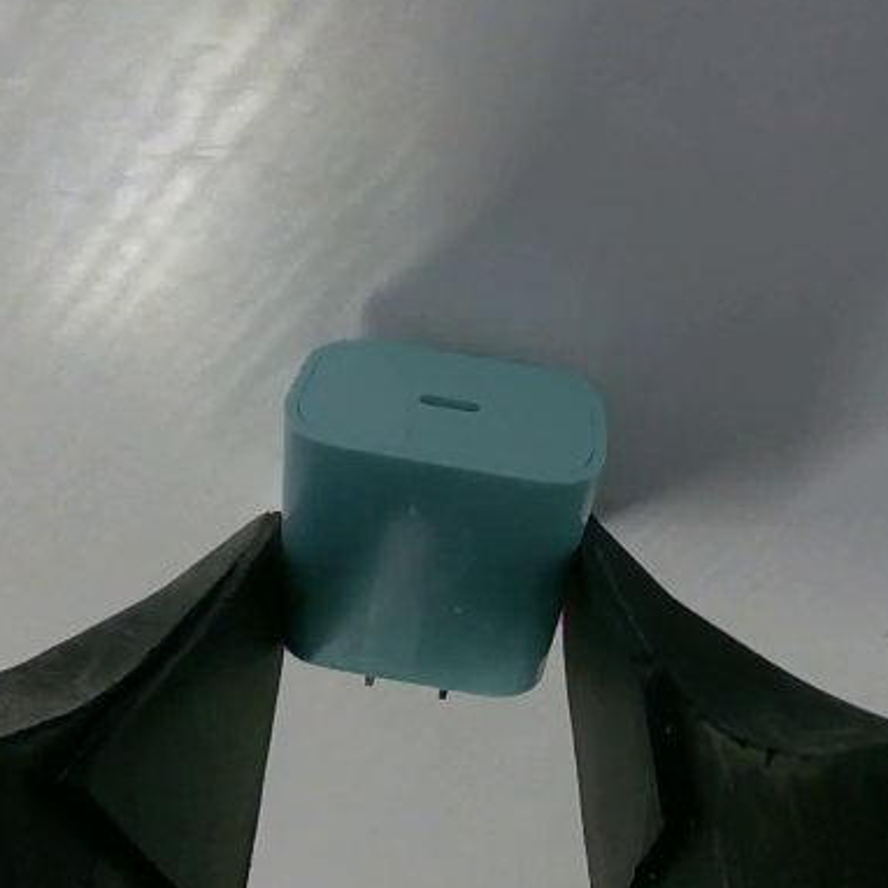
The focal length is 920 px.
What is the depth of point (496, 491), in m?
0.115
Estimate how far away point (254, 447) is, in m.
0.158
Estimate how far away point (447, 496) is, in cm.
11.6
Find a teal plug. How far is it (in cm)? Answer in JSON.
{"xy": [442, 470], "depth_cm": 11.4}
